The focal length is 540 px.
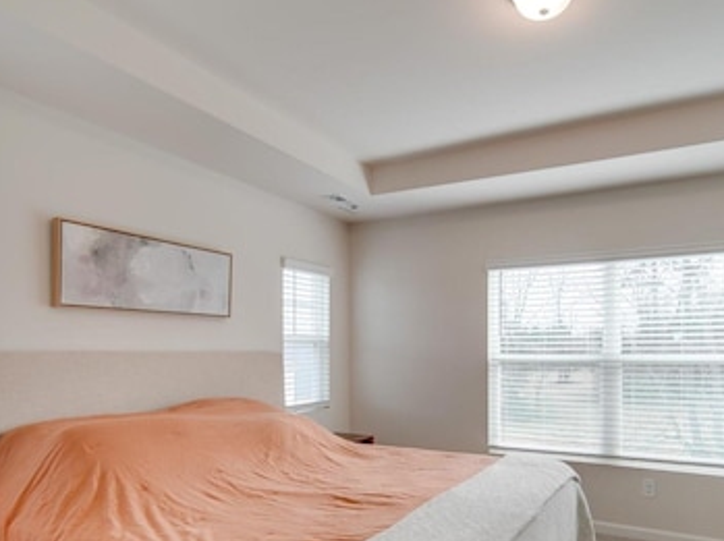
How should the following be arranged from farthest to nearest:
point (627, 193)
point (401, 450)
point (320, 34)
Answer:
point (627, 193) > point (401, 450) > point (320, 34)

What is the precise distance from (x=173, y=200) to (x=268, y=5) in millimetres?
1455

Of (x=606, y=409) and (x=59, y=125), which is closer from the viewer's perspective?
(x=59, y=125)

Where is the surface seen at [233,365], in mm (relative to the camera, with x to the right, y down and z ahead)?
(-830, 660, 3595)

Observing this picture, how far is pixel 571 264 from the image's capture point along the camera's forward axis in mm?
3850

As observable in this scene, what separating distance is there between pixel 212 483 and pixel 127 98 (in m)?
1.78

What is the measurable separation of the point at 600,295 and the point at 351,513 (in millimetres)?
2600

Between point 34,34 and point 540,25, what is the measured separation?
6.31 feet

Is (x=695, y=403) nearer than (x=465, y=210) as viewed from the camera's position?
Yes

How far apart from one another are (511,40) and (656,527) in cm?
313

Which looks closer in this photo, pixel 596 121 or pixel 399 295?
pixel 596 121

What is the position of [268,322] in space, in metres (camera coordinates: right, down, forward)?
(-0.65, 0.41, 3.95)

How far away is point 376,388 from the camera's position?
4579mm

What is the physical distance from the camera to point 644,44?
7.92 feet

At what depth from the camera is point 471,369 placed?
415cm

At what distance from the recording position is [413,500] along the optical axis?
205cm

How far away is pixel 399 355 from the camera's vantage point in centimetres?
451

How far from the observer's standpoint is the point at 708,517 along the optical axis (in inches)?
121

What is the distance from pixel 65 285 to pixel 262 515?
158 cm

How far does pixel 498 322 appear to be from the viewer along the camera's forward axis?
411 centimetres

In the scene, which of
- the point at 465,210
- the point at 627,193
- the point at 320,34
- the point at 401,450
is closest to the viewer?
the point at 320,34

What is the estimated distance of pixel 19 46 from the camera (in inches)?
91.9

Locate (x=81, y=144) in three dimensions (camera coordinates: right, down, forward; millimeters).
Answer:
(-1384, -594, 3007)
